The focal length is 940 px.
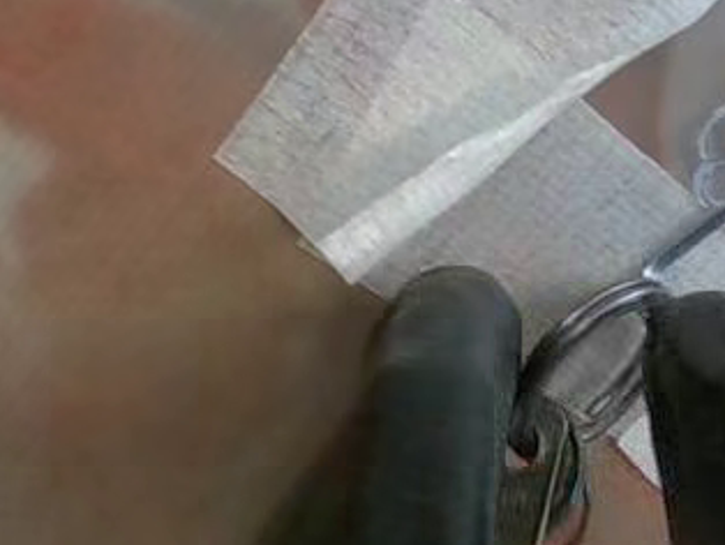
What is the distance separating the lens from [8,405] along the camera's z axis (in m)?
0.107

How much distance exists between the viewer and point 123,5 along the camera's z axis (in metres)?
0.090

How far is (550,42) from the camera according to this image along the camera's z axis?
0.098m

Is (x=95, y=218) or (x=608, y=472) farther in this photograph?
(x=608, y=472)

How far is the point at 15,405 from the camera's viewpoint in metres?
0.108

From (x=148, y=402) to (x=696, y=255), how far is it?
0.223ft

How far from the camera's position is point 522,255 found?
0.110m

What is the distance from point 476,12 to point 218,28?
2.6 cm

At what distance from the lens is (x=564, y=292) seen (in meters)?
0.113

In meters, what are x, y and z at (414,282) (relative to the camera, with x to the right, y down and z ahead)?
(0.006, 0.001, 0.107)

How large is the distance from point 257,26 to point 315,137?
0.013m

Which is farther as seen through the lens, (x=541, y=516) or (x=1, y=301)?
(x=541, y=516)

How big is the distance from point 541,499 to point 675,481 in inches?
1.34

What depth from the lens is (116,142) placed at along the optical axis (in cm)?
9.6

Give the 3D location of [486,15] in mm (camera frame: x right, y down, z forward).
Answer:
(13, -27, 96)

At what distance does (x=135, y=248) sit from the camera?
3.97 inches

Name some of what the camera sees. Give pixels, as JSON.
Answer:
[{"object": "key ring", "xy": [585, 354]}]
